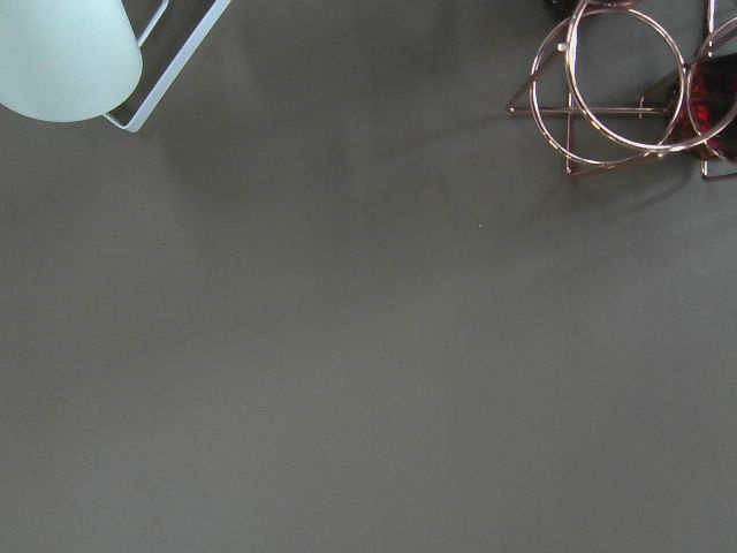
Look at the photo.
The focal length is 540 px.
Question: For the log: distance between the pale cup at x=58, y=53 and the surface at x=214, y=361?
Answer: 8 inches

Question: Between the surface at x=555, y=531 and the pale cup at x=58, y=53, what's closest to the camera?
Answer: The pale cup at x=58, y=53

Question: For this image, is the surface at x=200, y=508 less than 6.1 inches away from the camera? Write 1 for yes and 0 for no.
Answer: 0

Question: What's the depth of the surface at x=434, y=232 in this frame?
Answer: 14 inches

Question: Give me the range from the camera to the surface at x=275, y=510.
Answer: 15 inches

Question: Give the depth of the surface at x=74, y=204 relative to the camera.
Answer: 14 inches

